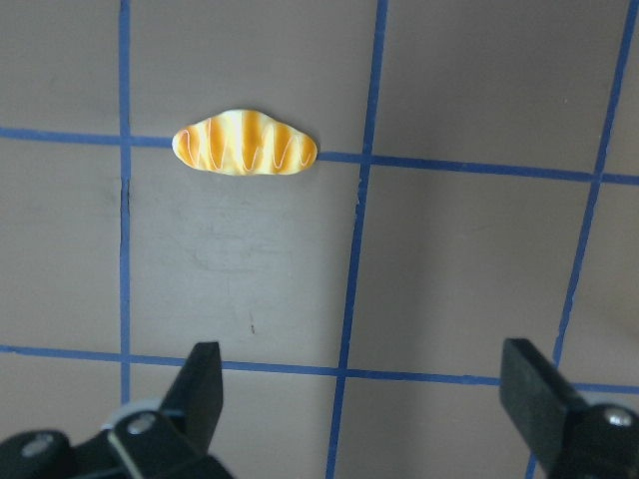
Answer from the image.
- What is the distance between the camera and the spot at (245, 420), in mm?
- 535 mm
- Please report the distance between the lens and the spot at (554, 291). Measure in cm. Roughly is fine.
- 51 cm
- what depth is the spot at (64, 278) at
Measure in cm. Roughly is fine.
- 49 cm
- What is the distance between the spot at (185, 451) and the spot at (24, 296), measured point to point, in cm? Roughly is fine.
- 50 cm
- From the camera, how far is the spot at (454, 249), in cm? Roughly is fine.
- 49 cm
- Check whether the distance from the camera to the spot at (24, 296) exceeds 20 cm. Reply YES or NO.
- YES
